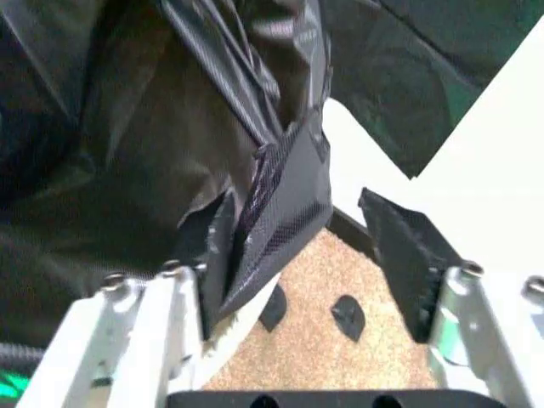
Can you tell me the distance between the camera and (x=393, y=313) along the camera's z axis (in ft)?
1.925

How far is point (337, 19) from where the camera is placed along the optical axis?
1.185 feet

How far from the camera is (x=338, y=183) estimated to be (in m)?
0.584

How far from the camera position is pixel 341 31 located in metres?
0.368

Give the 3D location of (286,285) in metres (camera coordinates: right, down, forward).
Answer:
(0.030, 0.109, 0.513)

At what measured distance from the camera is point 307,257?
56.1cm

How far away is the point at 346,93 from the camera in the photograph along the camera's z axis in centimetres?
42.4

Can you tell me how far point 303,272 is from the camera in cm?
54.3

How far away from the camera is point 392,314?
0.586 meters

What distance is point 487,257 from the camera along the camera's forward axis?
54.8 cm
